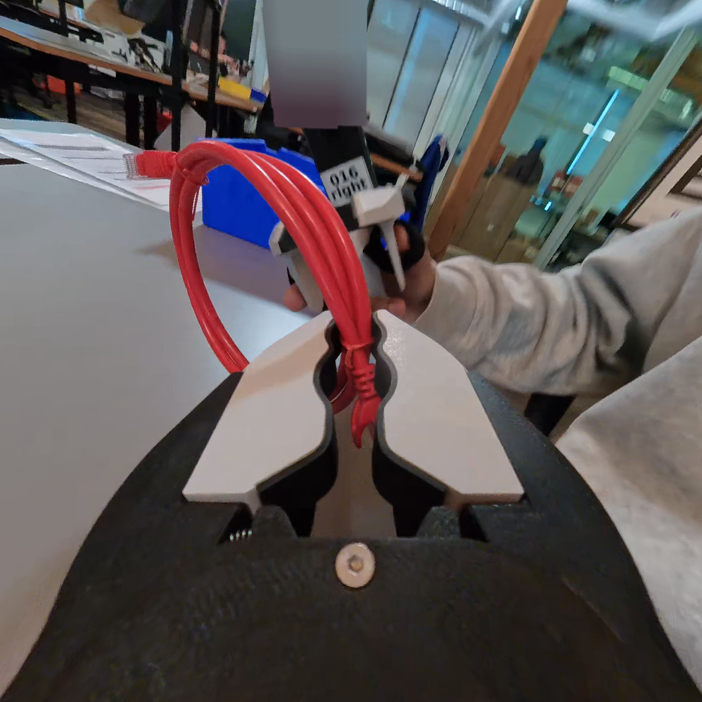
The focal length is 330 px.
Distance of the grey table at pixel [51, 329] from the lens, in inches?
9
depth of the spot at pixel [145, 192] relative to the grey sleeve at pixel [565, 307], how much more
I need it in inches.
5
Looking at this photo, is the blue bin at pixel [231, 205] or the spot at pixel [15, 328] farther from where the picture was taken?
blue bin at pixel [231, 205]
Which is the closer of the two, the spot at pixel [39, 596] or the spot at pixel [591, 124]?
spot at pixel [39, 596]
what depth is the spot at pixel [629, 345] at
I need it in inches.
13
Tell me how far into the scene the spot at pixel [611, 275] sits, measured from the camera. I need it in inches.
13
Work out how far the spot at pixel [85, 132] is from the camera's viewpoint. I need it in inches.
25
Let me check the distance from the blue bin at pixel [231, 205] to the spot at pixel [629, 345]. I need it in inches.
19
